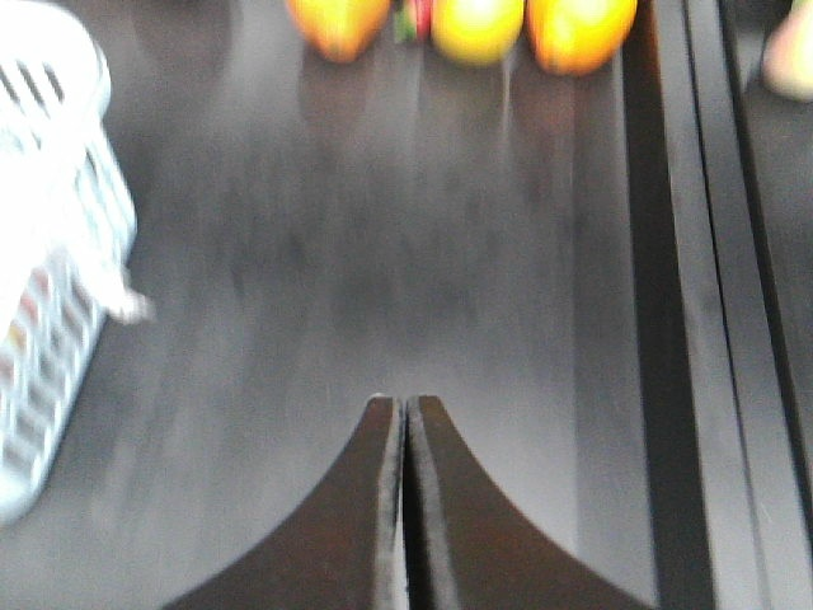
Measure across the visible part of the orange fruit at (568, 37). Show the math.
Actual size ≈ 8.2 cm
Edge pixels: (529, 37), (625, 37)
Size in pixels = 625 - 529 = 96 px
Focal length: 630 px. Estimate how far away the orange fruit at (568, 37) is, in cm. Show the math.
Depth = focal length × actual size / size in pixels = 630 × 8.2 / 96 = 53.8 cm
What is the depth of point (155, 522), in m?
0.370
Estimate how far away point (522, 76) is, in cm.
58.2
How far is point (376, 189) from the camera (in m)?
0.508
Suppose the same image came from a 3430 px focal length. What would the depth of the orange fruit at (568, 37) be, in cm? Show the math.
Depth = focal length × actual size / size in pixels = 3430 × 8.2 / 96 = 293.0 cm
